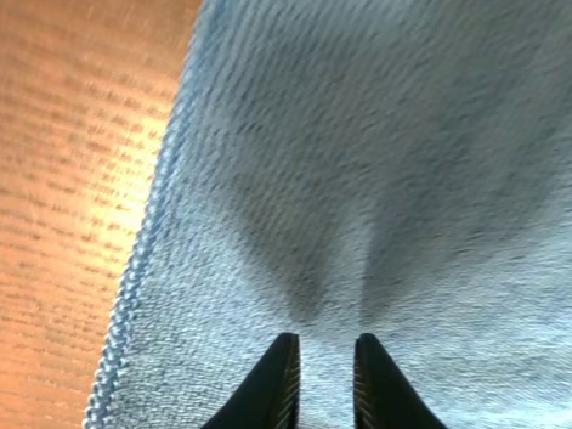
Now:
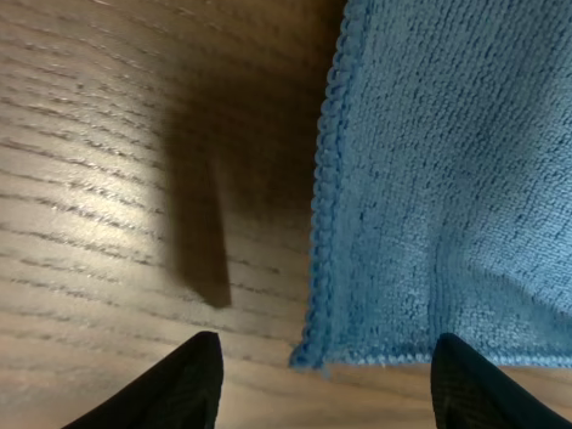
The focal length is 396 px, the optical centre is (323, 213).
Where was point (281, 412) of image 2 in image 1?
out of view
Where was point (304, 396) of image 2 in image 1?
out of view
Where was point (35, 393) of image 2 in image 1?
out of view
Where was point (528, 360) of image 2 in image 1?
out of view
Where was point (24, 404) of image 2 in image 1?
out of view
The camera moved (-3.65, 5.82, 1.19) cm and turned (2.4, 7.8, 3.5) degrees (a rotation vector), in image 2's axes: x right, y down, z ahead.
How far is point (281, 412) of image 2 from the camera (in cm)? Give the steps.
Match in image 1: out of view, so can't triangulate
Depth by eye: about 12.6 cm
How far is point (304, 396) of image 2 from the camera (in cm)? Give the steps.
Match in image 1: out of view, so can't triangulate
Depth by eye: about 12.5 cm
